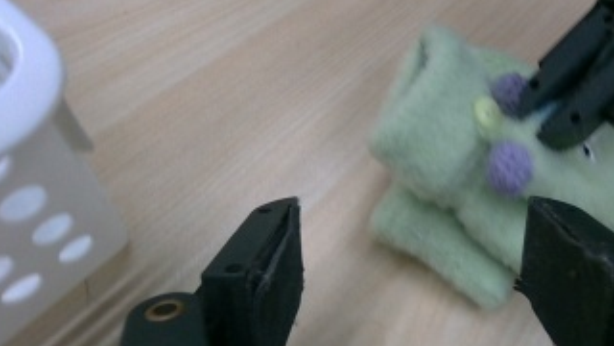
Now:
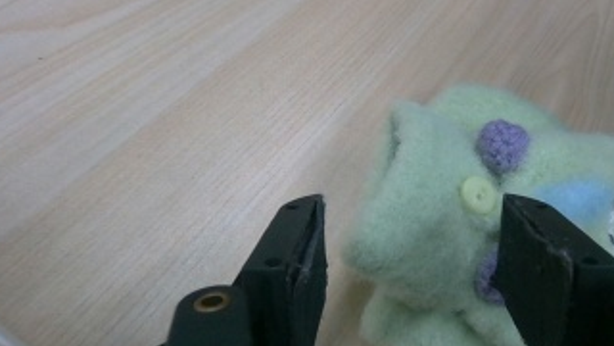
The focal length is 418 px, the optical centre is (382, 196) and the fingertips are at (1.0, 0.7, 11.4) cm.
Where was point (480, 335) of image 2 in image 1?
[469, 231]
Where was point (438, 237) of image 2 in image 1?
[451, 140]
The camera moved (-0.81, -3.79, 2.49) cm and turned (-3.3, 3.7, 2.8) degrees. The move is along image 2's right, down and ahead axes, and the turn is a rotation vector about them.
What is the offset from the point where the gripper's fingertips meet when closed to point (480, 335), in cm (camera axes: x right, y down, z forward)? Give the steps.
Match in image 1: (469, 231)
Lens distortion: small
Without the rotation = (469, 231) rotated by (3.3, -3.7, -2.8) degrees = (442, 203)
Shift in y = 203 − 335 = -132 px
Pixels from centre = 203 − 196 = 7 px
Depth = (focal length × move down − pixels from centre × move ahead) ÷ shift = (418 × (-3.79) − 7 × 2.49) ÷ (-132) = (-1584.22 − 17.43) ÷ (-132) = -1601.65 ÷ (-132) = 12.1 cm
Right of the camera = (x − centre x) × depth ÷ focal length = (480 − 382) × 12.1 ÷ 418 = 2.8 cm
Down from the camera = (y − centre y) × depth ÷ focal length = (335 − 196) × 12.1 ÷ 418 = 4.0 cm
From the fingertips = (right, down, depth) − fingertips = (2.8, 4.0, 12.1) − (1.0, 0.7, 11.4) = (1.8, 3.3, 0.7) cm
Is that point where the fingertips would close? no
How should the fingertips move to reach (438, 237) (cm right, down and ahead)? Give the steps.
Match in image 1: (451, 140)
Lens distortion: small
Without the rotation = (451, 140) rotated by (3.3, -3.7, -2.8) degrees = (421, 113)
Shift in y = 113 − 237 = -124 px
Pixels from centre = 113 − 196 = -83 px
Depth = (focal length × move down − pixels from centre × move ahead) ÷ shift = (418 × (-3.79) − (-83) × 2.49) ÷ (-124) = (-1584.22 − (-206.67)) ÷ (-124) = -1377.55 ÷ (-124) = 11.1 cm
Right of the camera = (x − centre x) × depth ÷ focal length = (438 − 382) × 11.1 ÷ 418 = 1.5 cm
Down from the camera = (y − centre y) × depth ÷ focal length = (237 − 196) × 11.1 ÷ 418 = 1.1 cm
From the fingertips = (right, down, depth) − fingertips = (1.5, 1.1, 11.1) − (1.0, 0.7, 11.4) = (0.5, 0.4, -0.3) cm
Is that point where the fingertips would close? yes
